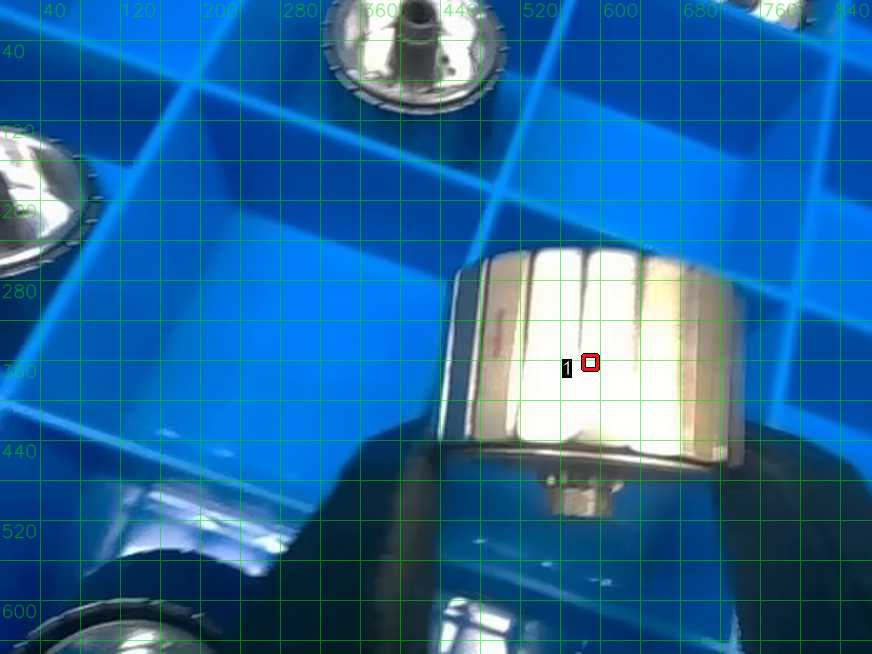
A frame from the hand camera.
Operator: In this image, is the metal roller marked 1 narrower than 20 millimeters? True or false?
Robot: False
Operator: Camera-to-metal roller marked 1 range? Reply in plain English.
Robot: Seen from the camera, the metal roller marked 1 lies at a depth of 88 millimeters.
